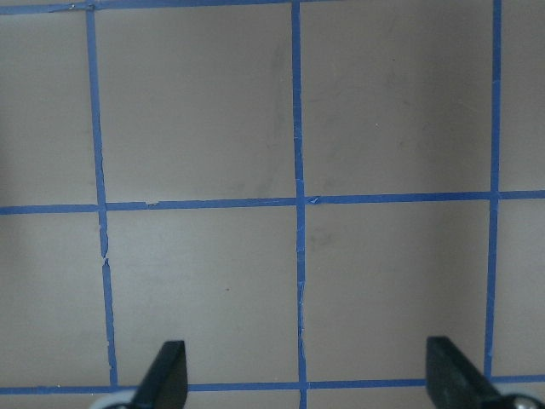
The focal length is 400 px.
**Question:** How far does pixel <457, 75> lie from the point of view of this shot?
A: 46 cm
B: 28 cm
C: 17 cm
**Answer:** A

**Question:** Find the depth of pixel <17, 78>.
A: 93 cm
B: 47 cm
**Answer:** B

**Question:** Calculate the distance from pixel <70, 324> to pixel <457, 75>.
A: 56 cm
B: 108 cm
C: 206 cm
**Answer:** A

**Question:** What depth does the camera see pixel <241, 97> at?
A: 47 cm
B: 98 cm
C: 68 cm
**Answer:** A

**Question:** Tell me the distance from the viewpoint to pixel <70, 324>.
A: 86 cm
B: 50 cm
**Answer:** B

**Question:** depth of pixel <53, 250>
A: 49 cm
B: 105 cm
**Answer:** A

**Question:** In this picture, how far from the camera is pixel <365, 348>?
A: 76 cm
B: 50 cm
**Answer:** B

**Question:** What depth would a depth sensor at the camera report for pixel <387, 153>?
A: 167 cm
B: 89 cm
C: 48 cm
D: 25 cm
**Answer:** C

